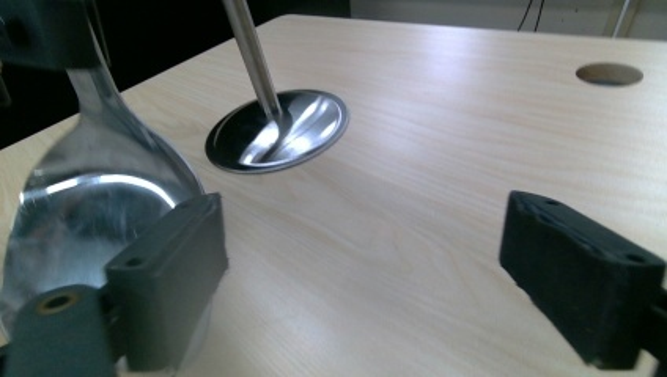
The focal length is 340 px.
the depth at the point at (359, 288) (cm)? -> 19.7 cm
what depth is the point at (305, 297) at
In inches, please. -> 7.8 in
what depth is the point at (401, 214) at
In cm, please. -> 23.2 cm
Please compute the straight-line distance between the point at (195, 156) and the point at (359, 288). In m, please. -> 0.223 m
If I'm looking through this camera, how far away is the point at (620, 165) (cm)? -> 22.9 cm
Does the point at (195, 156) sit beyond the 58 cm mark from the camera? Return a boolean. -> false
